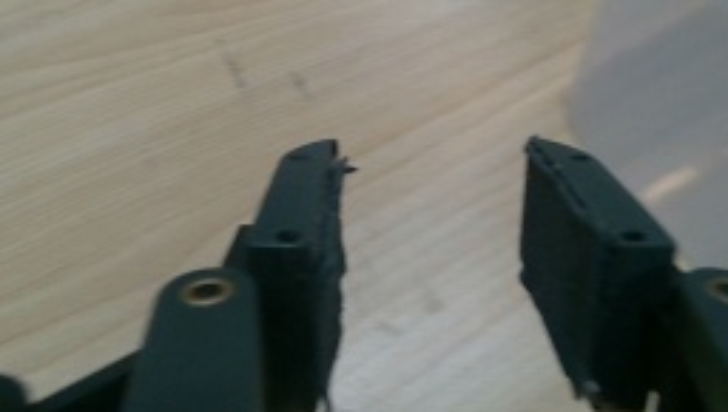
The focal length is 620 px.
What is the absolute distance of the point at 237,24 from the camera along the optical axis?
25.7cm

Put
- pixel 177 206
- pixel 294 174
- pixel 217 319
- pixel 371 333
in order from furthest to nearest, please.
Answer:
pixel 177 206 > pixel 371 333 > pixel 294 174 > pixel 217 319

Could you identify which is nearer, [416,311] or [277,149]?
[416,311]

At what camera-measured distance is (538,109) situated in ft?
0.759

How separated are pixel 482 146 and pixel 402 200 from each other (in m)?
0.037

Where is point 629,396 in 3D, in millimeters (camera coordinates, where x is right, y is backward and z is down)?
(33, -79, 24)

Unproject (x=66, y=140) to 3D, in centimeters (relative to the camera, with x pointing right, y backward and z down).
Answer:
(-11.2, -23.2, -2.5)

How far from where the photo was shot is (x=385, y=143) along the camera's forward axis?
227 mm

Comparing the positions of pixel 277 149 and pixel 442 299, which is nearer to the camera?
pixel 442 299

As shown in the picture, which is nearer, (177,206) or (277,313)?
(277,313)

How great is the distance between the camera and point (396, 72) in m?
0.242

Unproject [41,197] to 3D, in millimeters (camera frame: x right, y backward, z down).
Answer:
(-115, -221, -3)

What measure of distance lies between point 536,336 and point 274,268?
136mm

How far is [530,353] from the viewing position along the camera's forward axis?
19.0 cm

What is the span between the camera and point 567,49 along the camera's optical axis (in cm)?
24.5

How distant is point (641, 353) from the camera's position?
77 millimetres

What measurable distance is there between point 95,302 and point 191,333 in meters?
0.154

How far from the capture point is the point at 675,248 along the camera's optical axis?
0.239 feet

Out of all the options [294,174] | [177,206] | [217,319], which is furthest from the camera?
[177,206]

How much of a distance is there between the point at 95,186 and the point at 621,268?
196 millimetres

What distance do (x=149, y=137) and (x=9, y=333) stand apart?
80 mm

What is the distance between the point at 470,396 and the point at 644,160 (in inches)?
4.13

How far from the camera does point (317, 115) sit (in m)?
0.234
